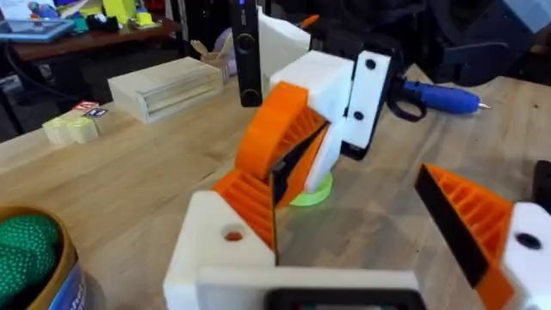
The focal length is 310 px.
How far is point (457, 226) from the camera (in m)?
0.14
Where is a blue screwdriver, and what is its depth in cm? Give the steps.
Position in the image: (452, 100)
Endpoints: (415, 94), (490, 107)
Span in the image = sqrt((490 - 415)^2 + (107 - 94)^2) = 76 px
Actual span ≈ 15.9 cm
Depth = focal length * actual span / span in the image = 310 * 15.9 / 76 = 64.9 cm
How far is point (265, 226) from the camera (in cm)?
12.3
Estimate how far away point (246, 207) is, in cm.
13.1
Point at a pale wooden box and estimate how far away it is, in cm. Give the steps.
Position in the image: (164, 89)
Endpoints: (115, 104), (221, 75)
Span in the image = sqrt((221 - 115)^2 + (104 - 75)^2) = 110 px
Actual span ≈ 21.6 cm
Depth = focal length * actual span / span in the image = 310 * 21.6 / 110 = 60.9 cm
